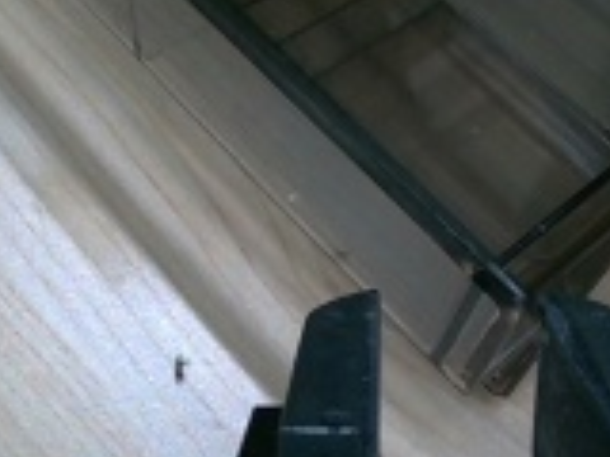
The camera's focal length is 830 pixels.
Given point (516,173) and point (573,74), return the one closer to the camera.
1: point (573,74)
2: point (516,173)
1
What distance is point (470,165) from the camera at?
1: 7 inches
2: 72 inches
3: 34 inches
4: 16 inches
1
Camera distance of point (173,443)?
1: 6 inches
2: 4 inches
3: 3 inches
1
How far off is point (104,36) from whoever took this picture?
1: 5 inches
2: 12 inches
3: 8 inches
3
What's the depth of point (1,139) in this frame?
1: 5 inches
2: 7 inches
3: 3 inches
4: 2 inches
2
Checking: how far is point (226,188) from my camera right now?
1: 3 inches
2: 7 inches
2
